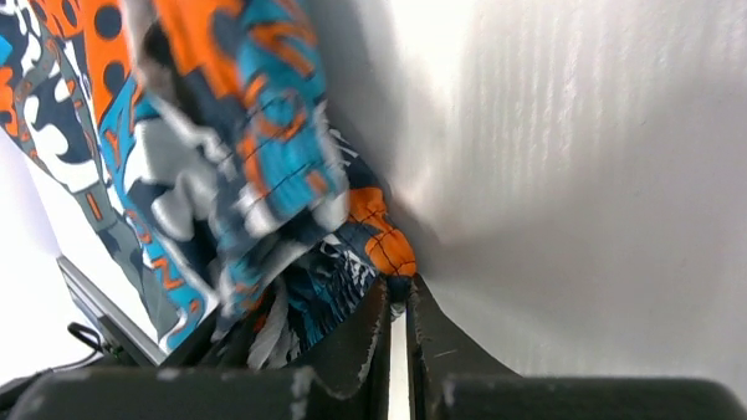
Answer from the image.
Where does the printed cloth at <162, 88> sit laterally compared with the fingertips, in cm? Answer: Roughly 7.3 cm left for the printed cloth at <162, 88>.
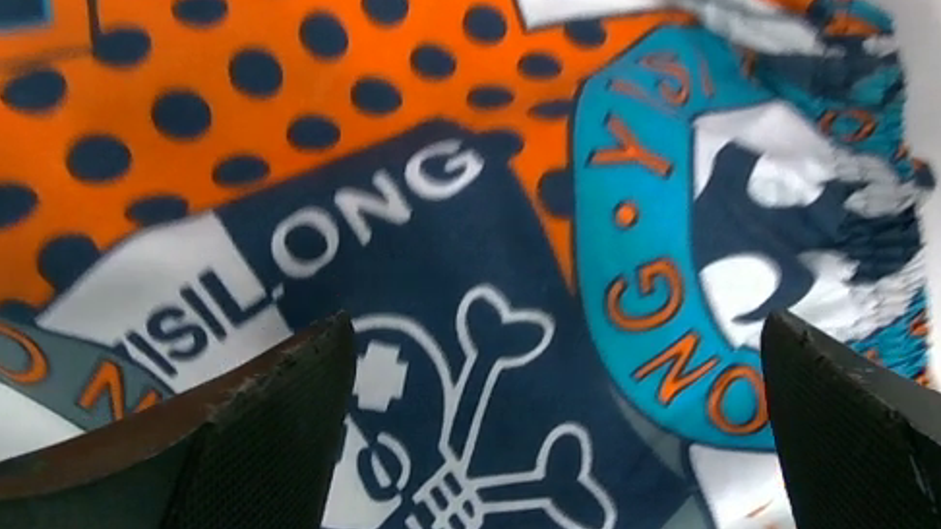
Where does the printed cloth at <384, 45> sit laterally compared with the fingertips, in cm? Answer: Roughly 4.3 cm left for the printed cloth at <384, 45>.
